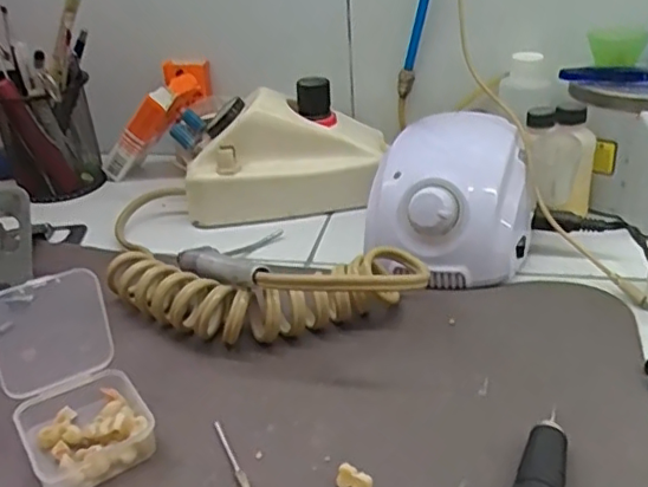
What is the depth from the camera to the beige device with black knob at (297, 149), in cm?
54.4
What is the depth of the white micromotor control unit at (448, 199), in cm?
46.2
